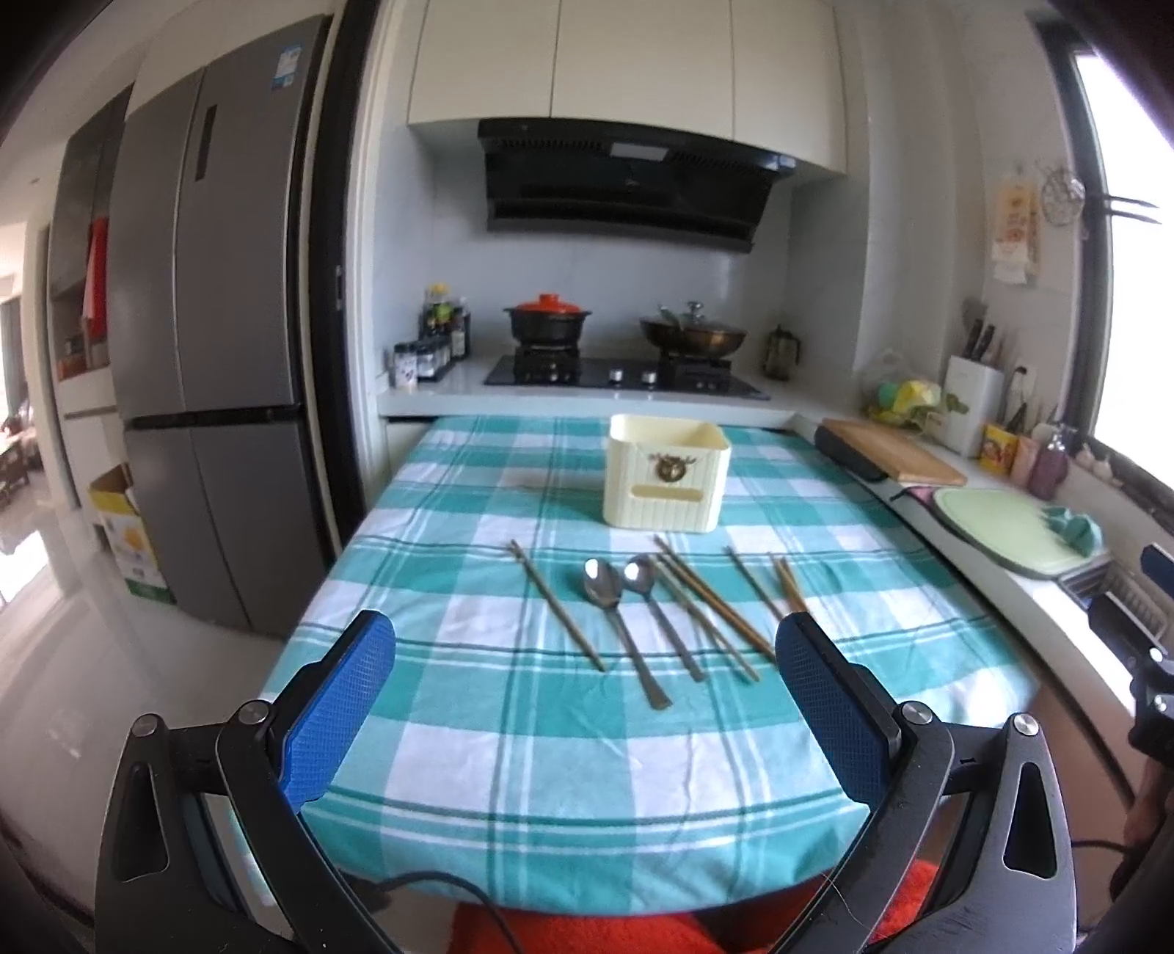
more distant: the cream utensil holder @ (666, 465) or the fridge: fridge
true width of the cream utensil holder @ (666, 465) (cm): 16.0
